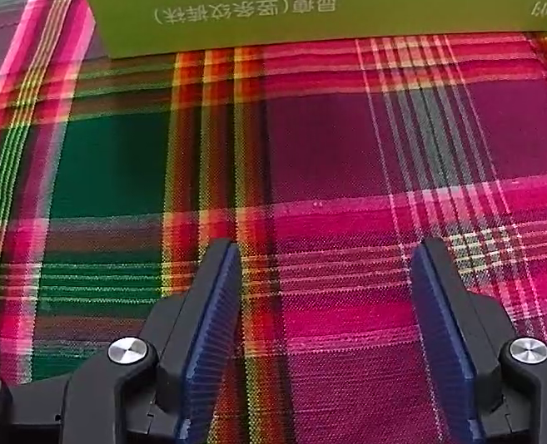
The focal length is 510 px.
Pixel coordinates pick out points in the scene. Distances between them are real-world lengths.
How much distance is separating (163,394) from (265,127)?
0.308ft

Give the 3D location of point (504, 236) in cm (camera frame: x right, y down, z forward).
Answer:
(6.2, 0.6, 12.9)

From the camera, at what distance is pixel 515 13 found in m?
0.152

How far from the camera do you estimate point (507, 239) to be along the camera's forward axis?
0.128 metres

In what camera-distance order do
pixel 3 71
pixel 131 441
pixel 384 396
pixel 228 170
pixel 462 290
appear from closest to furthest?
1. pixel 131 441
2. pixel 462 290
3. pixel 384 396
4. pixel 228 170
5. pixel 3 71

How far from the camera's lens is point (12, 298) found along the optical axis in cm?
13.3

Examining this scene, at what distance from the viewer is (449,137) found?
14.5 cm

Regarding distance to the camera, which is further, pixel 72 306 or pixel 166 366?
pixel 72 306

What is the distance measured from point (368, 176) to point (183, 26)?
0.254 ft

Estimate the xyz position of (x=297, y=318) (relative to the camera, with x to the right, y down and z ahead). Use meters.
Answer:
(0.006, 0.024, 0.125)

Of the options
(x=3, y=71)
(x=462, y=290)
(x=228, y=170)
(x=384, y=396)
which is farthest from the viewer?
(x=3, y=71)

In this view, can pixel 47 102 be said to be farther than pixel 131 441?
Yes

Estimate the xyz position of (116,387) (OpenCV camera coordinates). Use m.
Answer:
(-0.025, 0.027, 0.076)

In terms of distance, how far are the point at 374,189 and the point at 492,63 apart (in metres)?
0.065

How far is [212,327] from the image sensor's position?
0.315 ft

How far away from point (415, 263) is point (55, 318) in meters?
0.094

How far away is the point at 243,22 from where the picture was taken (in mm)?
156

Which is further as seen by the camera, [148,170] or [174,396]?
[148,170]

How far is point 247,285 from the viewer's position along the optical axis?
130 mm

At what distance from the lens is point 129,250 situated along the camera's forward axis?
0.138m

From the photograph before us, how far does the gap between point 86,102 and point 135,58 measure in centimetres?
2.4

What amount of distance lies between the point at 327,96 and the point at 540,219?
0.074m

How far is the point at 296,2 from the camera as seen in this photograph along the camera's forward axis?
0.149 metres
